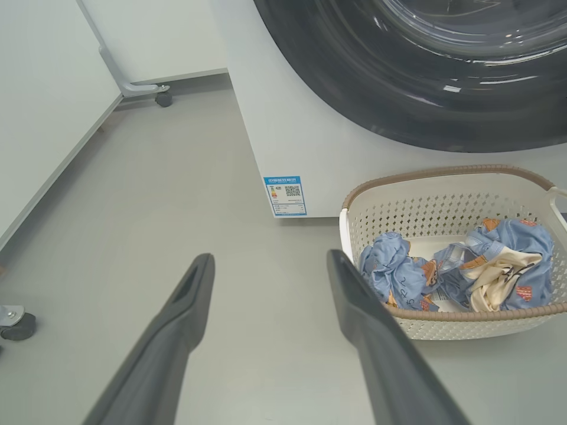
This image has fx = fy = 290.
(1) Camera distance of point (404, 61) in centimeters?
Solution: 32.0 centimetres
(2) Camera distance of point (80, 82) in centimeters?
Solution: 83.9 centimetres
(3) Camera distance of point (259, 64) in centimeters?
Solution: 35.6 centimetres
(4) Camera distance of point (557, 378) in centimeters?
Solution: 37.5 centimetres
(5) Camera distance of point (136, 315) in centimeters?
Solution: 52.9 centimetres
